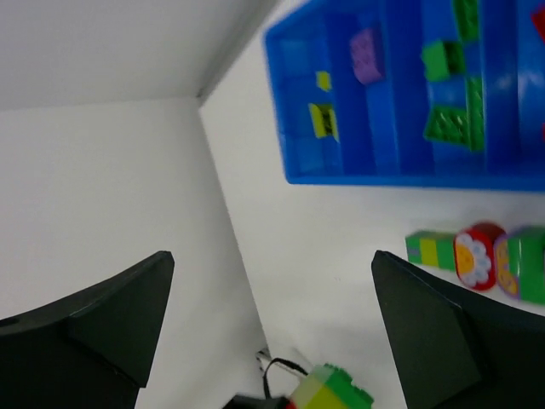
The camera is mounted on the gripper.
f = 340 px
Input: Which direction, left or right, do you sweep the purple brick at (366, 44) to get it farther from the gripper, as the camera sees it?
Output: right
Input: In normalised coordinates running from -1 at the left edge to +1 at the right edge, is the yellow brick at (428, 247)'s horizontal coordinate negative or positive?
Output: positive
